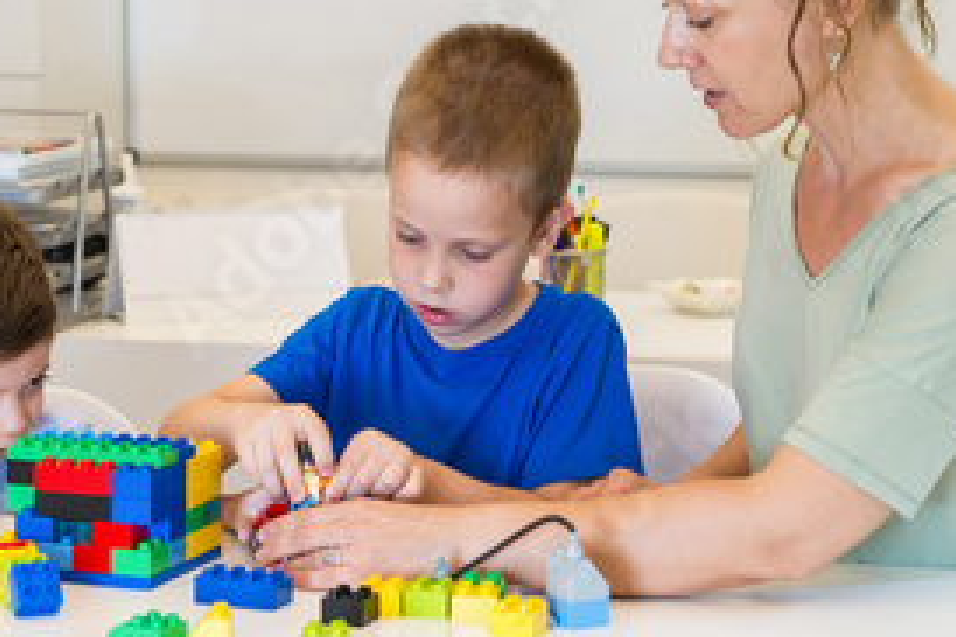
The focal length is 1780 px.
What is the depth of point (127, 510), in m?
1.23
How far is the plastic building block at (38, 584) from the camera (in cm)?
114.0
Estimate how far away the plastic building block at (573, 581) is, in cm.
112.8
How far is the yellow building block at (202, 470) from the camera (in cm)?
128.5
